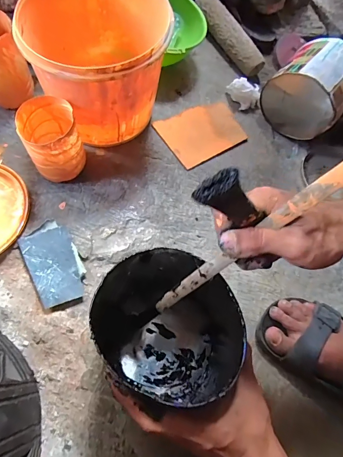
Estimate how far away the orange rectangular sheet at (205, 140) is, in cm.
66.2
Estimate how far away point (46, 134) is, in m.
0.489
